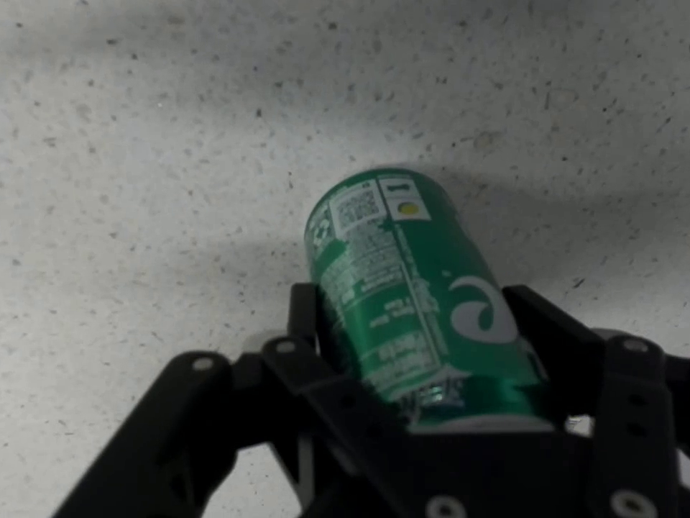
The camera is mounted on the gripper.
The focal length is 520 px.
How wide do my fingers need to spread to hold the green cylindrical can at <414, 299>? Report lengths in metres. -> 0.050 metres
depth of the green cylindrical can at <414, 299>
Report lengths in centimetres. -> 13.5 centimetres
